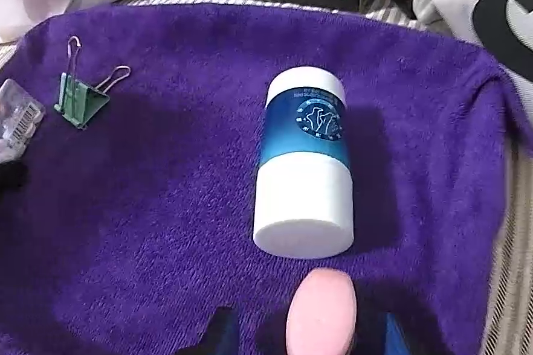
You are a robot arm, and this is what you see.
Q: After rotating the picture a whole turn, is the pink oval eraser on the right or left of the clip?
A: Right.
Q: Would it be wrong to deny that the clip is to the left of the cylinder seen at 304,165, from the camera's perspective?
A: Yes.
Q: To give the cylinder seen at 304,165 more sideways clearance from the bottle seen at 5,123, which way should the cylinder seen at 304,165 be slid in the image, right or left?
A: Right.
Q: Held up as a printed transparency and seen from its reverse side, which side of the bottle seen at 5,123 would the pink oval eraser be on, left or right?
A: Left.
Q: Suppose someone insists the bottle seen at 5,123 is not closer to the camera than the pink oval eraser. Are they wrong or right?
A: Right.
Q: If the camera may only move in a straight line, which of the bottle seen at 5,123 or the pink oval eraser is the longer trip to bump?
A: The bottle.
